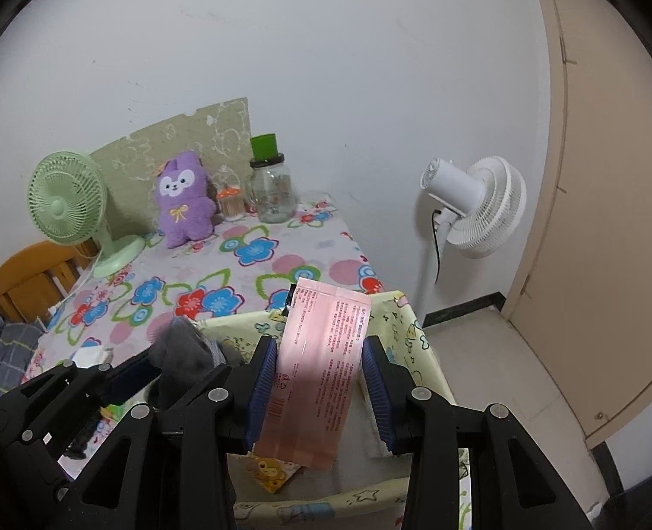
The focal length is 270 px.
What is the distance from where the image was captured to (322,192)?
0.694 m

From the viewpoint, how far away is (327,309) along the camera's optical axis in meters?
0.128

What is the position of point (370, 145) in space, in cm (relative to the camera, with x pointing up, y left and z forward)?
(31.8, -11.9, 65.1)

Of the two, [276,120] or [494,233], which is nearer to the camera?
[494,233]

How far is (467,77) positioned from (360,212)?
55.6 cm

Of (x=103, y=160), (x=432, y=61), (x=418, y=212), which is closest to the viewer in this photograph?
(x=103, y=160)

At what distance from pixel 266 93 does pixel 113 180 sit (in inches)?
18.33

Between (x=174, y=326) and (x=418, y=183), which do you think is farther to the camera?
(x=418, y=183)

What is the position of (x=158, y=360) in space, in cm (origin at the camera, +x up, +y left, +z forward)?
(-4.7, 8.3, 10.7)

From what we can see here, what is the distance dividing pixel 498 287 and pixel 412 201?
0.759 meters

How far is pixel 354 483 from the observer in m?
0.160

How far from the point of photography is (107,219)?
57.2 cm

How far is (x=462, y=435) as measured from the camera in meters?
0.061

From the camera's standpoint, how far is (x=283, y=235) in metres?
0.517

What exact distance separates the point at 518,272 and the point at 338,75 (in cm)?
110.5

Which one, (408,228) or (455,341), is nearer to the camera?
(408,228)

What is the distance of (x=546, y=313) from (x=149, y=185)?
1.536 metres

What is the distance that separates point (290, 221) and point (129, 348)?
0.400 meters

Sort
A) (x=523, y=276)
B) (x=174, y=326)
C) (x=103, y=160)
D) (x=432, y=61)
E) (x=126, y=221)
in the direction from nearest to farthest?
(x=174, y=326) < (x=103, y=160) < (x=432, y=61) < (x=126, y=221) < (x=523, y=276)

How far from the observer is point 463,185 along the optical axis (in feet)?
1.861

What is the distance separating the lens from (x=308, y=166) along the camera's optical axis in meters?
0.653

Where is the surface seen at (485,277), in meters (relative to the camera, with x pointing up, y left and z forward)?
(-0.048, -0.730, 1.061)

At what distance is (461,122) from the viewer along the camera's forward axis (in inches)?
25.30
